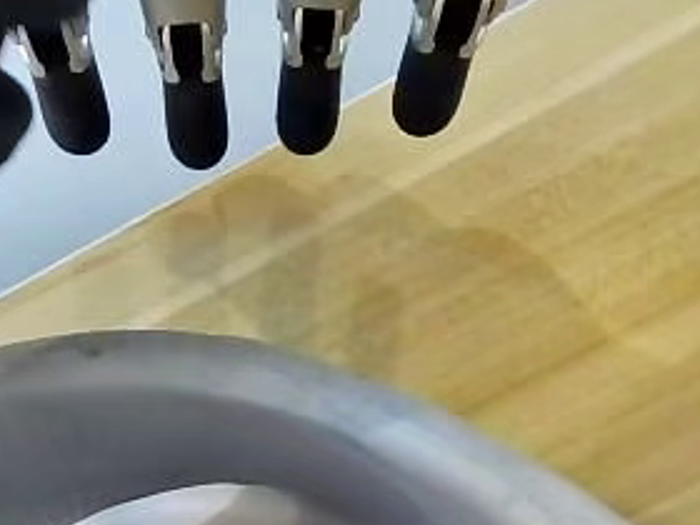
**Question:** The surface at (633, 466) farther than the surface at (433, 8) by?
A. 21mm B. 44mm
**Answer:** B.

**Question:** How much distance lies between the surface at (501, 508) and the surface at (301, 398), point to point?
A. 32mm B. 92mm C. 54mm
**Answer:** A.

**Question:** From this vantage point, how far off is the surface at (71, 41)?
A. 135mm B. 268mm C. 531mm D. 68mm
**Answer:** A.

**Question:** Which one is deeper in the image, the surface at (478, 21) or the surface at (501, 508)?
A. the surface at (478, 21) B. the surface at (501, 508)
**Answer:** A.

**Question:** Estimate, in the real 3D scene, the distance from the surface at (433, 8) to the surface at (478, 21).
**Answer:** 8mm

